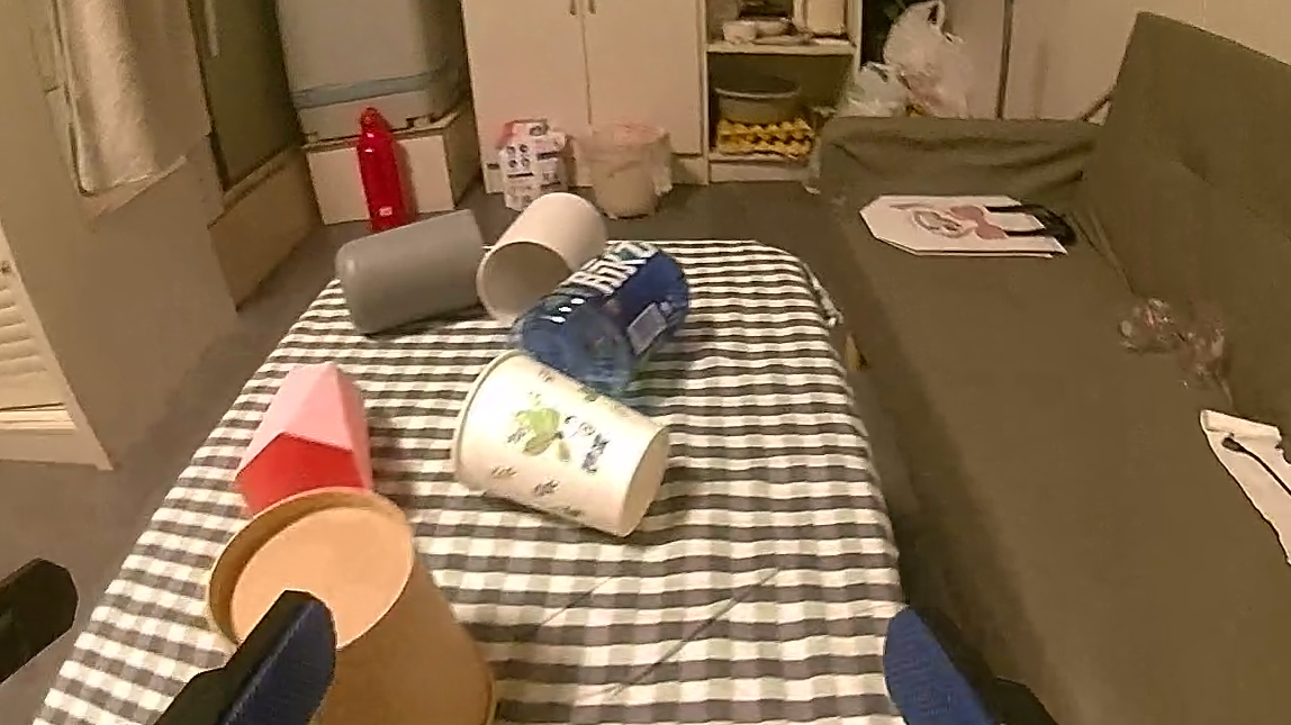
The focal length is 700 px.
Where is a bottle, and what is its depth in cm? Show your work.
Position in the image: (622, 306)
Endpoints: (569, 279), (652, 351)
Size in the image = √((652 − 569)² + (351 − 279)²) = 110 px
True size ≈ 6.1 cm
Distance from the camera = focal length × true size ÷ size in the image = 700 × 6.1 ÷ 110 = 38.8 cm
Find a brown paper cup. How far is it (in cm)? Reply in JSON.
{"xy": [403, 717], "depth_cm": 20.0}
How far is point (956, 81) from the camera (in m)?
1.701
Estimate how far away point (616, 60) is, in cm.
187.2
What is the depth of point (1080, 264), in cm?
93.5
